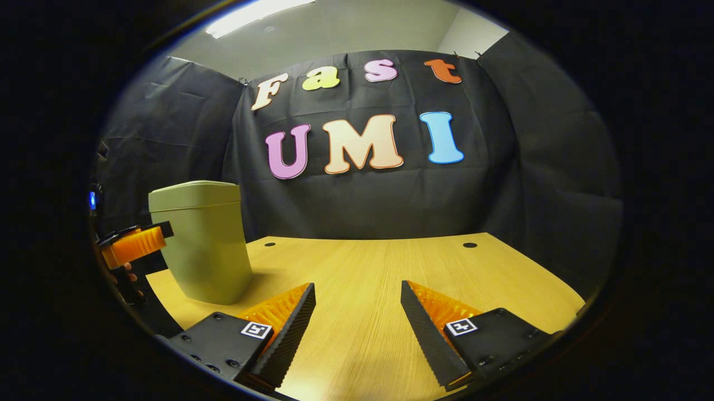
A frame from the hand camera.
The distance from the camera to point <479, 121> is 61.1 centimeters.
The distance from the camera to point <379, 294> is 36.0 centimeters.
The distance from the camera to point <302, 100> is 82.7 centimeters.
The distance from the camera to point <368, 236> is 85.6 centimeters.
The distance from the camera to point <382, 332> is 23.3 centimeters.
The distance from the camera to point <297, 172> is 89.1 centimeters.
